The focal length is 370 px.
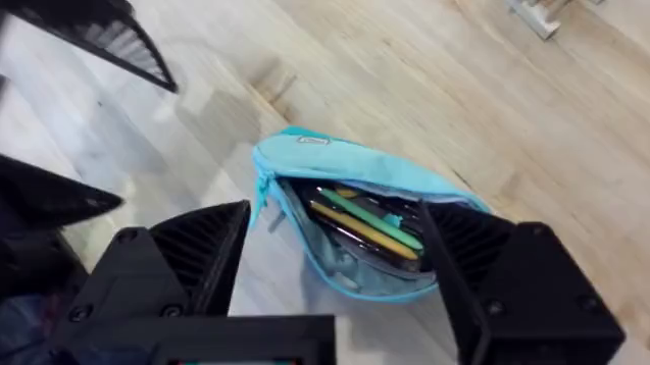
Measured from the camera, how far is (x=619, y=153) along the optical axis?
1.203 feet

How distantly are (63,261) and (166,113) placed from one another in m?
0.21

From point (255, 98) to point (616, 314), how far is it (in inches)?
16.83

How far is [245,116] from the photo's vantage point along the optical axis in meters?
0.44

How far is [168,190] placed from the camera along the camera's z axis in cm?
44.1

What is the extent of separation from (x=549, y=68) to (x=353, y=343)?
1.158 ft

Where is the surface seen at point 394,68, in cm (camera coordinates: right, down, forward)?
(7.8, -12.9, 42.0)

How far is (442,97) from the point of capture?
40.6 centimetres

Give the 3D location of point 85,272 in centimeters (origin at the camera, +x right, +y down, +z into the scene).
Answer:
(-27.8, 10.5, 43.8)

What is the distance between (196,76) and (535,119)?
39.0 centimetres

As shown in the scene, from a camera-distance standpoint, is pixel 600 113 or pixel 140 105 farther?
pixel 140 105

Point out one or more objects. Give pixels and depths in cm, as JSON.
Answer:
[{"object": "open bag", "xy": [335, 161], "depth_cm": 33.4}]

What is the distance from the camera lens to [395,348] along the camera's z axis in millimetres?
371

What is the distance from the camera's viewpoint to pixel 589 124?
0.38 m

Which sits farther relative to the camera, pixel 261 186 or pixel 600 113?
pixel 600 113

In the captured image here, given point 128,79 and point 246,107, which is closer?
point 246,107

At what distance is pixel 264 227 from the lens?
41.4 centimetres

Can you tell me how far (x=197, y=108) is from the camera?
0.45m
